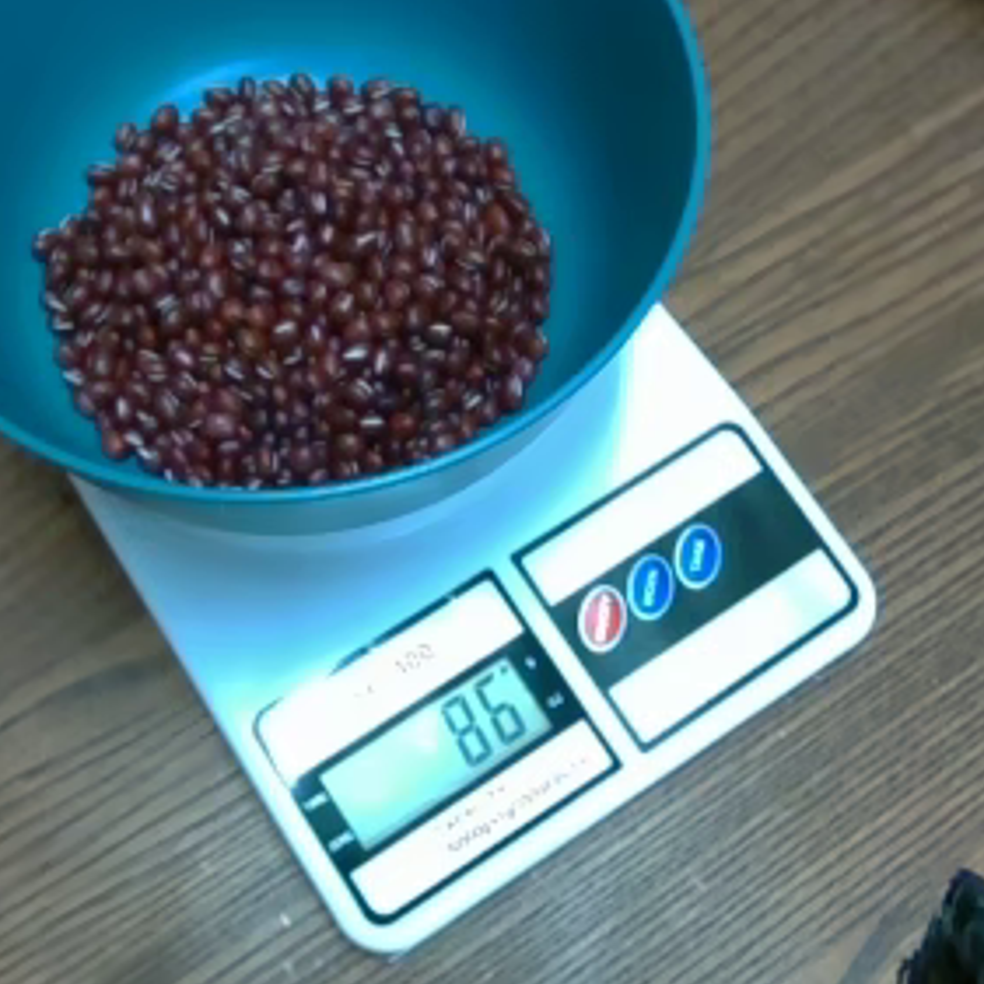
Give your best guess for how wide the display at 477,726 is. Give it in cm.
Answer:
Around 2.1 centimetres across.
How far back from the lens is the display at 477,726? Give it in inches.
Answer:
Depth: 10.4 inches.
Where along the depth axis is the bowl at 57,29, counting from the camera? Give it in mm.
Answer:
It's about 265 millimetres away.
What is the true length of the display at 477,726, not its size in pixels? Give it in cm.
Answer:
5.3 centimetres or so.
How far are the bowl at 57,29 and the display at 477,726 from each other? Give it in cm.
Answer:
It comes to 19.0 centimetres.
